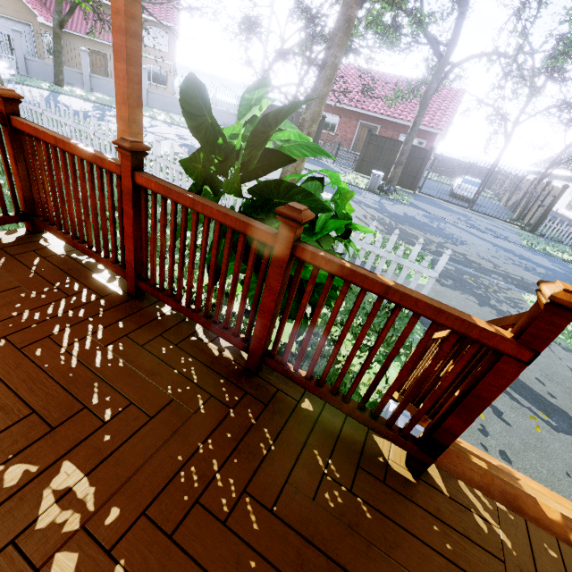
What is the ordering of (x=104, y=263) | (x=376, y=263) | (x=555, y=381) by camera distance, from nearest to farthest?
(x=104, y=263), (x=555, y=381), (x=376, y=263)

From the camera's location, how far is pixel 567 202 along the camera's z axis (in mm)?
17844

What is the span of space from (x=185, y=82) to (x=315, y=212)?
116 cm

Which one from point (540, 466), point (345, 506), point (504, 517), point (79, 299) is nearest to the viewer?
point (345, 506)

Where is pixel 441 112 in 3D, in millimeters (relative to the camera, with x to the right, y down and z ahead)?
(11335, -12707, 20906)

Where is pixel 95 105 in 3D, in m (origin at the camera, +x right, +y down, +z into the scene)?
(-11.01, -10.39, 16.50)

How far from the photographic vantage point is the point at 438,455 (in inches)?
56.5

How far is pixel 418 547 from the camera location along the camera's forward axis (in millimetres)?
1259

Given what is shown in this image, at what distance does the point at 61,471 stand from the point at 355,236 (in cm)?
444

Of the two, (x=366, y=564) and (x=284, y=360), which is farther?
(x=284, y=360)

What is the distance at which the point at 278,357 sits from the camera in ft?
5.78

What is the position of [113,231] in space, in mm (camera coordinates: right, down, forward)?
(-1224, -389, 2023)

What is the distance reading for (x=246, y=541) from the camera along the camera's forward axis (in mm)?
1133

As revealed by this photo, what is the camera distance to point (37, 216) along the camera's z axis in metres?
2.44

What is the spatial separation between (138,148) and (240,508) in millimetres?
1892

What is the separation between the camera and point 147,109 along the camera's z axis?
65.8 ft

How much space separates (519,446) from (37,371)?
161 inches

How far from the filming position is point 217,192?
1855 millimetres

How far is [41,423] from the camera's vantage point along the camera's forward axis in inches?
51.3

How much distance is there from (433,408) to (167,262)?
12.2ft

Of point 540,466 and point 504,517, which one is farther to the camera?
point 540,466

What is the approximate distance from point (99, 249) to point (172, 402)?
4.58 feet

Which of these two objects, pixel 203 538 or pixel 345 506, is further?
pixel 345 506
